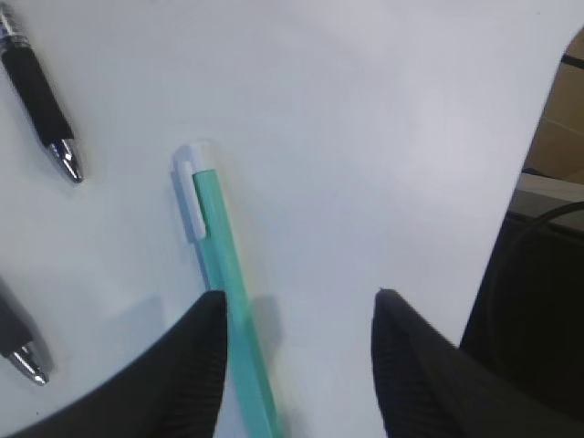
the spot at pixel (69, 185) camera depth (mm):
175
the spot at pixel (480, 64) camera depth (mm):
193
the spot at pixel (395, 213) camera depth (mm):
187
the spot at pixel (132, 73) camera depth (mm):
178
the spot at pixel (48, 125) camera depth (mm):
167
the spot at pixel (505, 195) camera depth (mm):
193
